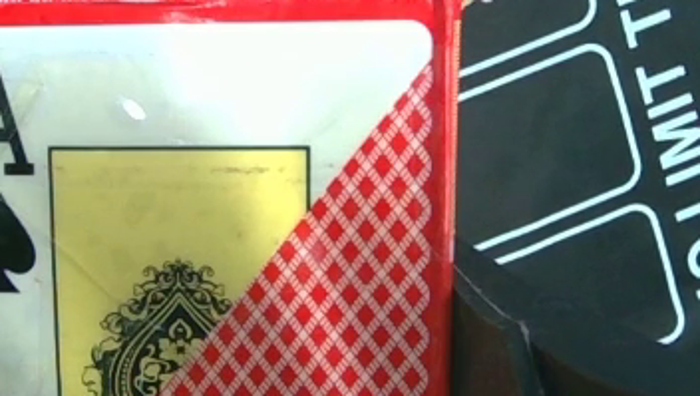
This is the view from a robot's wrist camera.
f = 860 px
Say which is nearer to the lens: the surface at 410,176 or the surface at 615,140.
In this photo, of the surface at 410,176 and the surface at 615,140, the one closer to the camera is the surface at 410,176.

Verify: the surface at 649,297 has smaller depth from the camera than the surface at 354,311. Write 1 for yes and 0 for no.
0

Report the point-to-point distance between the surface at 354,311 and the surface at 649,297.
The 3D distance between the surface at 354,311 and the surface at 649,297 comes to 367 mm.

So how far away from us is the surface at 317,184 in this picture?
The depth of the surface at 317,184 is 102 mm.

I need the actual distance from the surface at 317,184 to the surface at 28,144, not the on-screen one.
distance from the surface at 317,184 to the surface at 28,144 is roughly 34 mm

